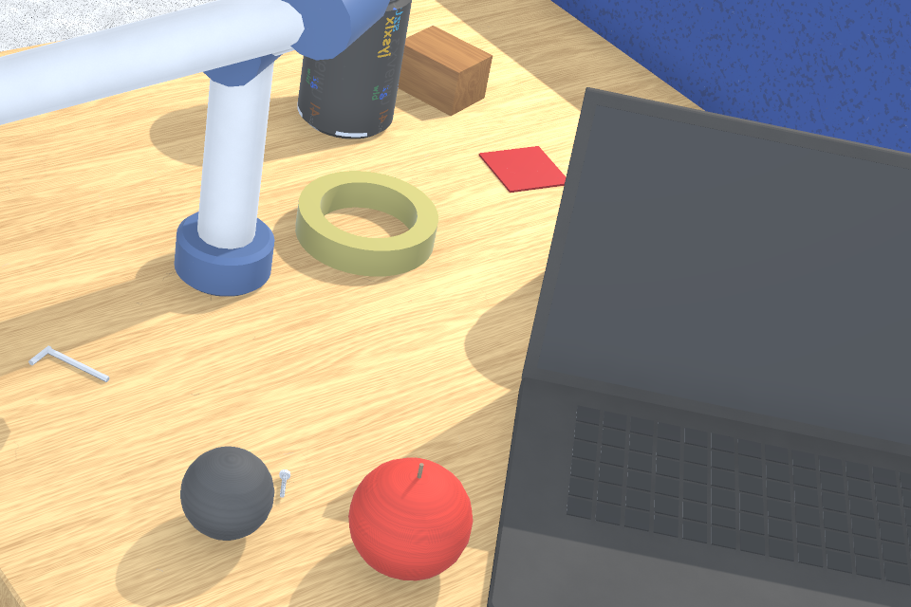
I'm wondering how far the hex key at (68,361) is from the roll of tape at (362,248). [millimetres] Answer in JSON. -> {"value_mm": 241}
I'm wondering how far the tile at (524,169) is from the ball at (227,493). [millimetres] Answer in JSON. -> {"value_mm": 527}
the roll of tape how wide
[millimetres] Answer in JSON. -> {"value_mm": 107}
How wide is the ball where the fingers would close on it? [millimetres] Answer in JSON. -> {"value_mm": 55}
